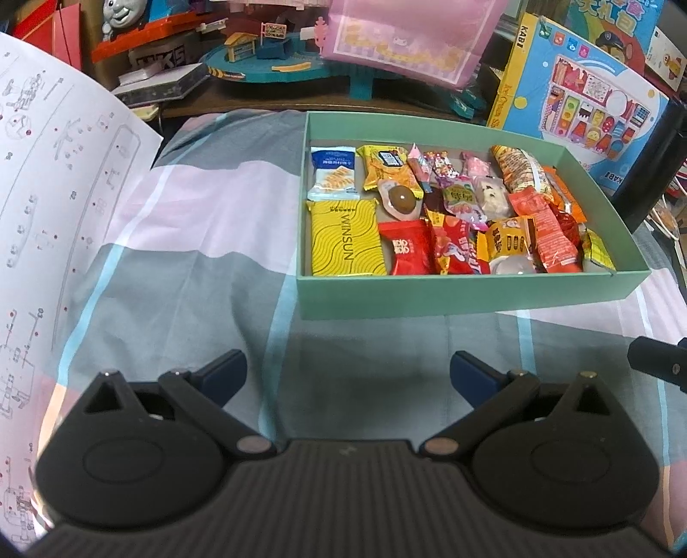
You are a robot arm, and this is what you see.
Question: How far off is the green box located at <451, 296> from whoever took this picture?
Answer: 23.1 cm

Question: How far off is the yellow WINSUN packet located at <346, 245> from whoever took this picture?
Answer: 26.6 cm

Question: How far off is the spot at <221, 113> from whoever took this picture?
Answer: 43.6 cm

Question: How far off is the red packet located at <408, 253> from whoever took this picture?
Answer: 26.4 cm

